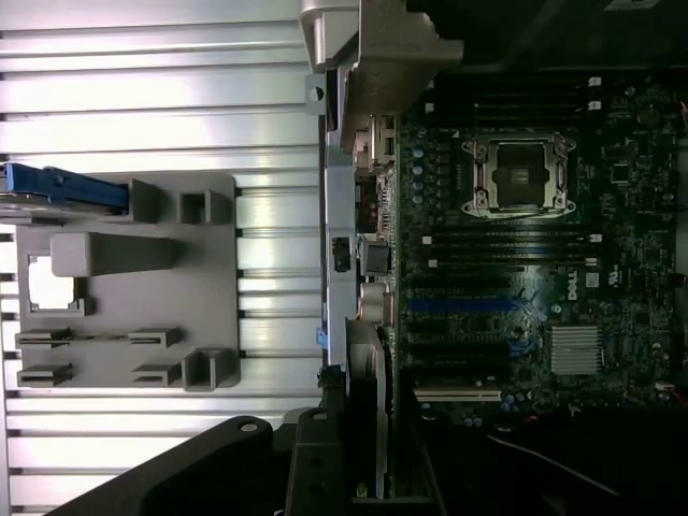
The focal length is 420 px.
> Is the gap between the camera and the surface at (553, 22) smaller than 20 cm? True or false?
False.
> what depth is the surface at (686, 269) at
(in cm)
38.7
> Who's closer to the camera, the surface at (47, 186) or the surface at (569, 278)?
surface at (47, 186)
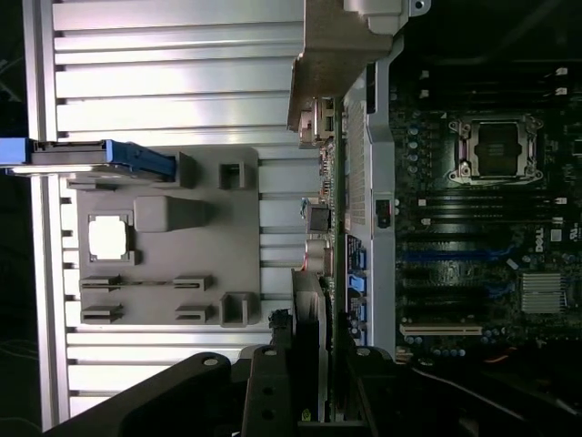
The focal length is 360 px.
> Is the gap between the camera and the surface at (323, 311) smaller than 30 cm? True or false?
True.
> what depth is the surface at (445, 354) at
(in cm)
39.9
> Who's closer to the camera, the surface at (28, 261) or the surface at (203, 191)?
surface at (203, 191)
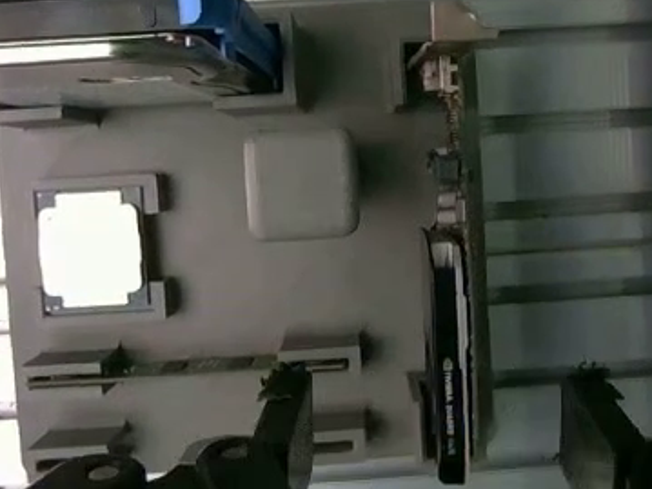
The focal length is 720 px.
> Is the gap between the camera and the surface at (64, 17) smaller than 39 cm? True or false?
True.
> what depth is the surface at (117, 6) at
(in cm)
17.6
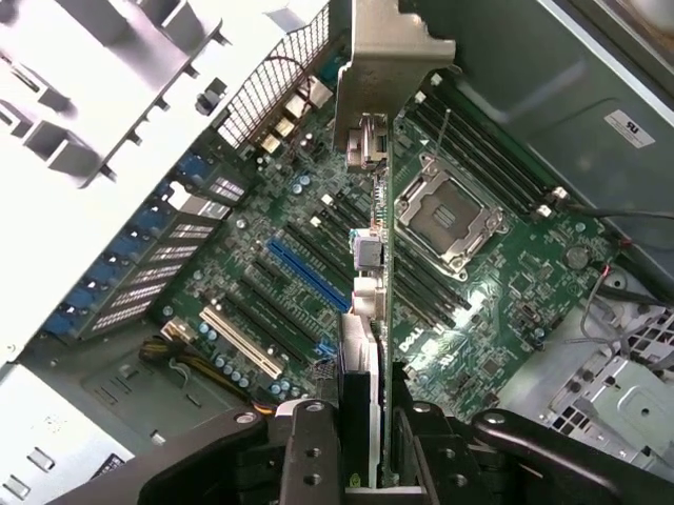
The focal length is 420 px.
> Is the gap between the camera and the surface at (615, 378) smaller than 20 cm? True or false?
False.
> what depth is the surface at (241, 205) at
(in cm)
36.3
